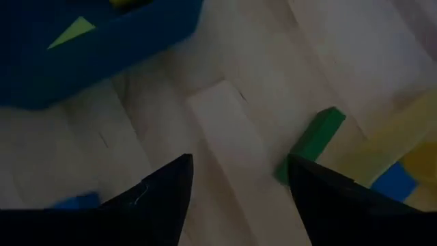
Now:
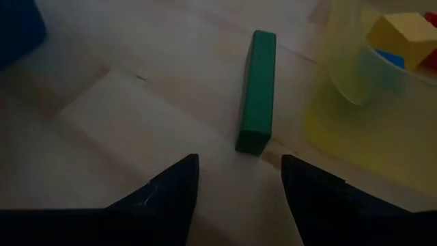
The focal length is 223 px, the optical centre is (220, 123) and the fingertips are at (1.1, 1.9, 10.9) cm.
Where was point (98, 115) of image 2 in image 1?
[208, 112]
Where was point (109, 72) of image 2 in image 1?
[224, 80]
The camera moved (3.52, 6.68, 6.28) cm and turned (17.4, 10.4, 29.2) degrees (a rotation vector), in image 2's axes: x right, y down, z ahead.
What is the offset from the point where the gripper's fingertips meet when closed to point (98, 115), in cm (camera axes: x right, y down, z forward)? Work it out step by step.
Same point in image 1: (208, 112)
Lens distortion: small
With the camera's turn undone = (208, 112) rotated by (-17.4, -10.4, -29.2) degrees = (180, 197)
Parallax in x = 180 − 98 = 82 px
Pixels from centre = 180 − 220 = -40 px
Depth = (focal length × move right − pixels from centre × move ahead) ÷ parallax = (223 × 3.52 − (-40) × 6.28) ÷ 82 = (784.96 − (-251.2)) ÷ 82 = 1036.16 ÷ 82 = 12.6 cm
Right of the camera = (x − centre x) × depth ÷ focal length = (98 − 220) × 12.6 ÷ 223 = -6.9 cm
Down from the camera = (y − centre y) × depth ÷ focal length = (115 − 123) × 12.6 ÷ 223 = -0.5 cm
Offset = (right, down, depth) − fingertips = (-6.9, -0.5, 12.6) − (1.1, 1.9, 10.9) = (-8.0, -2.4, 1.7) cm
Between the fingers? no
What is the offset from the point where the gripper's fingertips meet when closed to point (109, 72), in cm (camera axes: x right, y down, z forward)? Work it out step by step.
Same point in image 1: (224, 80)
Lens distortion: small
With the camera's turn undone = (224, 80) rotated by (-17.4, -10.4, -29.2) degrees = (180, 159)
Parallax in y = 159 − 72 = 87 px
Pixels from centre = 159 − 123 = 36 px
Depth = (focal length × move down − pixels from centre × move ahead) ÷ parallax = (223 × 6.68 − 36 × 6.28) ÷ 87 = (1489.64 − 226.08) ÷ 87 = 1263.56 ÷ 87 = 14.5 cm
Right of the camera = (x − centre x) × depth ÷ focal length = (109 − 220) × 14.5 ÷ 223 = -7.2 cm
Down from the camera = (y − centre y) × depth ÷ focal length = (72 − 123) × 14.5 ÷ 223 = -3.3 cm
Offset = (right, down, depth) − fingertips = (-7.2, -3.3, 14.5) − (1.1, 1.9, 10.9) = (-8.3, -5.2, 3.6) cm
Between the fingers? no
